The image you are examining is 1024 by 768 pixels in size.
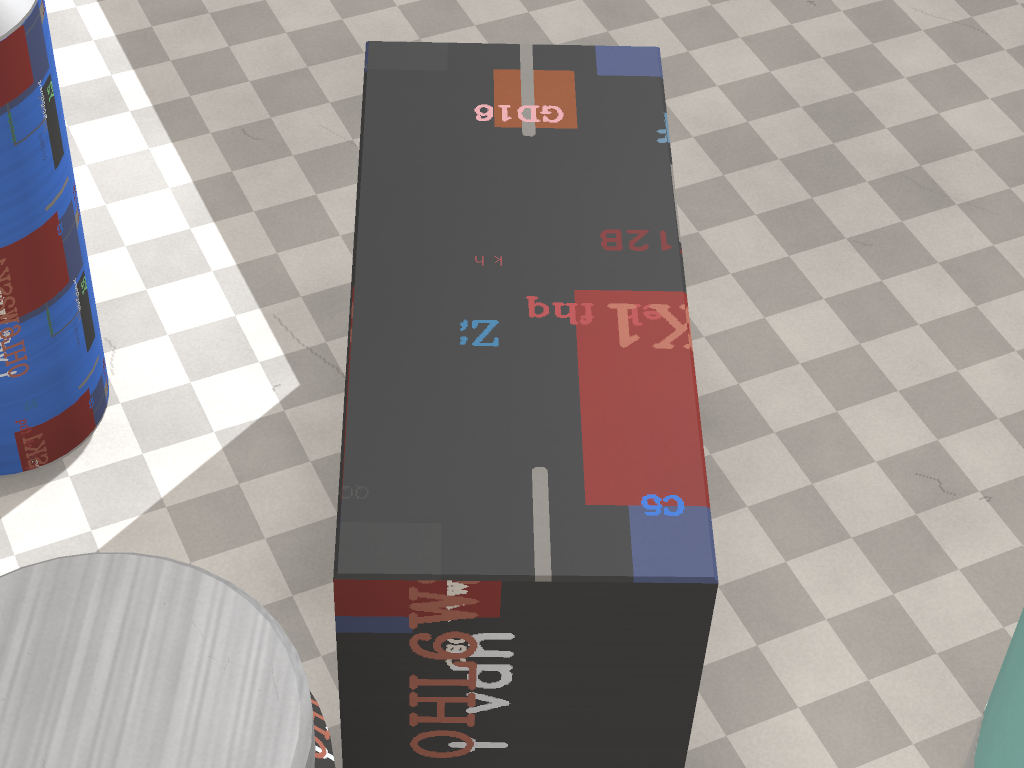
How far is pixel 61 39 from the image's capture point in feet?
1.99

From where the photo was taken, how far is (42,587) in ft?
1.10

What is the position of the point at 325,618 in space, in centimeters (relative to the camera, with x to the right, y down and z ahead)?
(-4.4, 5.5, 45.7)

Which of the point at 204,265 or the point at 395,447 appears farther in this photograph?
the point at 204,265

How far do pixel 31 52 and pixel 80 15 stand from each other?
21.8 centimetres

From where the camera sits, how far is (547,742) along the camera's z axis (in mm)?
387

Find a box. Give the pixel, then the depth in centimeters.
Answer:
(519, 419), 37.4 centimeters

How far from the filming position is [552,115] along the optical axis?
1.438ft

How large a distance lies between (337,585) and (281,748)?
4.1 centimetres

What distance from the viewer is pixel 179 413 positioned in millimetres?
500

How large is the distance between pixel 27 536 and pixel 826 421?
0.20 m

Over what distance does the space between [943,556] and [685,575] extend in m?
0.15

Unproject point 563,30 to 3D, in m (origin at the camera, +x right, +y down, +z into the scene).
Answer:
(0.016, -0.113, 0.619)

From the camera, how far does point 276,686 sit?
32.4 centimetres

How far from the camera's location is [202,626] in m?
0.33

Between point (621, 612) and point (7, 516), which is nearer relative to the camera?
point (621, 612)

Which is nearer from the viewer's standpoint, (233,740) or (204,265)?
(233,740)

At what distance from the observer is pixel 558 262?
0.41 metres
